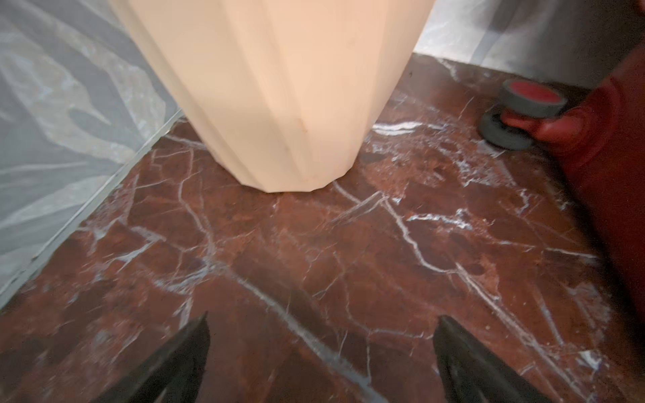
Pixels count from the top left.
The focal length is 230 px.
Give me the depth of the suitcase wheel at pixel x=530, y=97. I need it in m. 0.218 m
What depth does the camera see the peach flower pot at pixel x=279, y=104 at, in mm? 110 mm
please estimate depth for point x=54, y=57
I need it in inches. 7.3 in
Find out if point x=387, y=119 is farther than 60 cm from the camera no
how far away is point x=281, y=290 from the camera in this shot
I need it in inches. 6.2 in
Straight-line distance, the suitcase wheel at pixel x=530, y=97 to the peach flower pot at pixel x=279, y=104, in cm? 25.3 cm
